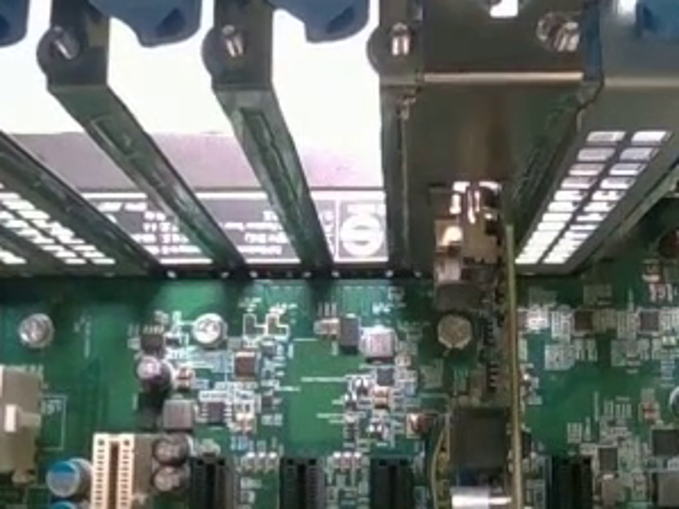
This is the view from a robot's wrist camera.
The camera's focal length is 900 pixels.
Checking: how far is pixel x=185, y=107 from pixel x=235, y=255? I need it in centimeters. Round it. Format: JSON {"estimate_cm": 8}
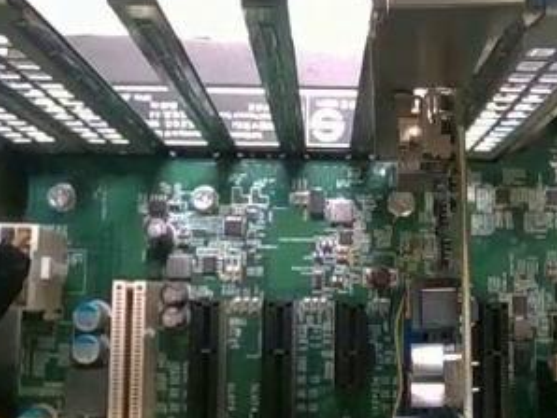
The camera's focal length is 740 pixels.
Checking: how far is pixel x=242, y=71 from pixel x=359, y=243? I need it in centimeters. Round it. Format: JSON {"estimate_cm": 8}
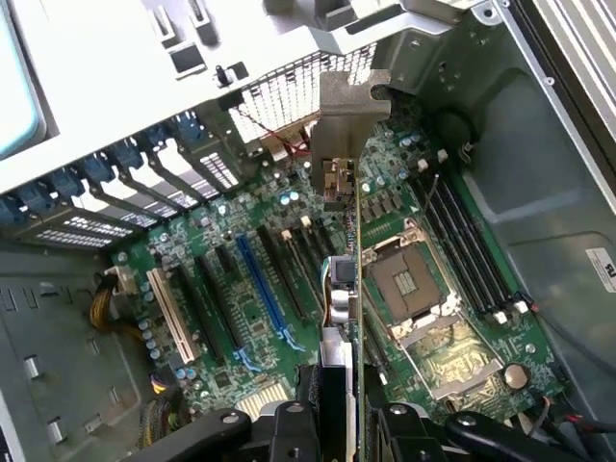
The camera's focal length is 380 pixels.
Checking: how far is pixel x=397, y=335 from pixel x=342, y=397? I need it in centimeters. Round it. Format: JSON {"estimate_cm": 23}
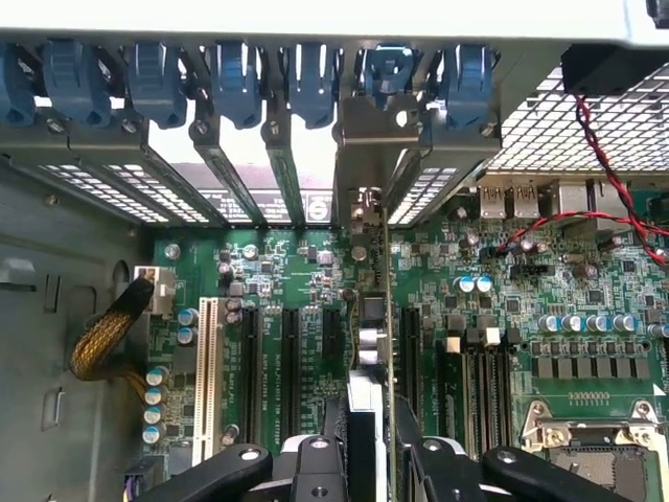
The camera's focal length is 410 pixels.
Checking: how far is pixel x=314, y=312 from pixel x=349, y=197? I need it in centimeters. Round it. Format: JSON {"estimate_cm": 8}
